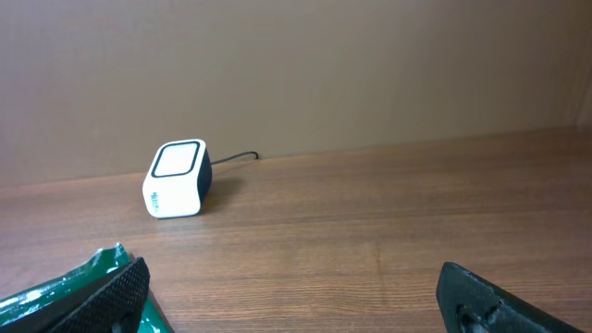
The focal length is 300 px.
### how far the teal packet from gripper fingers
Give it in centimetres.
approx 39.5 cm

